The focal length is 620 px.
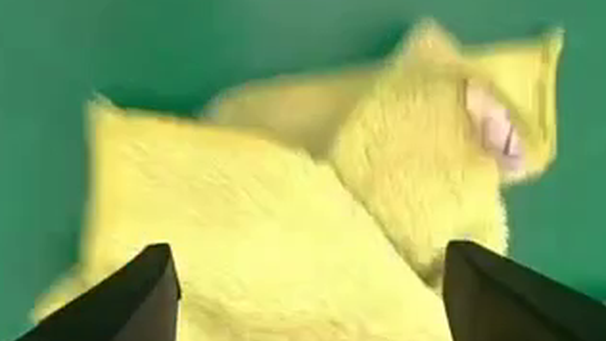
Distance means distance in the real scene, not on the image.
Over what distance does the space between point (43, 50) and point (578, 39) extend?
0.16 m

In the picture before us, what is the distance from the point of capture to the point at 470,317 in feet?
0.32

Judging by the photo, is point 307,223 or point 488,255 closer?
point 488,255

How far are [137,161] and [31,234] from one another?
0.04m

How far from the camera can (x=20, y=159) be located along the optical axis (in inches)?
6.83

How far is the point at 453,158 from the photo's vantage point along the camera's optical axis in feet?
0.61

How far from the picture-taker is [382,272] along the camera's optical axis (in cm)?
18.1

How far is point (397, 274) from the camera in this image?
0.18 meters

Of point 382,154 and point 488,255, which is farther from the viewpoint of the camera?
point 382,154

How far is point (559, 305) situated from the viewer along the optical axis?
0.267 ft

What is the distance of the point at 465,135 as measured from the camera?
18.5 centimetres

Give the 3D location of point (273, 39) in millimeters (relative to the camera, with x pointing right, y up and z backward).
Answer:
(-9, 37, -178)

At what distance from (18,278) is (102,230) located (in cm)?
3.4

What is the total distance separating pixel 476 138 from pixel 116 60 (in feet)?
0.35

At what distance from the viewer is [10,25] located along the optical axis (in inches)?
6.44

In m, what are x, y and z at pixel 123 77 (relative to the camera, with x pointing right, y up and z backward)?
(-0.051, 0.026, -0.173)

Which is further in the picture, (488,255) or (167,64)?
(167,64)
